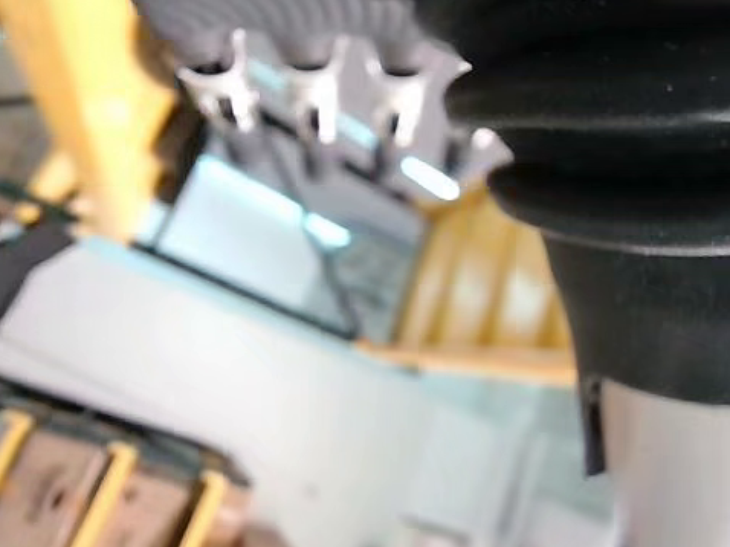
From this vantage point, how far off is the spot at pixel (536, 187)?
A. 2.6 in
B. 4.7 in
A.
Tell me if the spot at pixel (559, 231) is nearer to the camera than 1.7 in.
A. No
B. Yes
A.
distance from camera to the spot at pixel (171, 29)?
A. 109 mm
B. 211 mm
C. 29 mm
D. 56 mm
A.
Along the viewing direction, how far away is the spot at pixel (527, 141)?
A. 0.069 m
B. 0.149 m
A.
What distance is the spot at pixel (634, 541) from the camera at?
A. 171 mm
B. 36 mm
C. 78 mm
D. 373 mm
C.
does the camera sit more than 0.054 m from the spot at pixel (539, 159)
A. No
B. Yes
B.
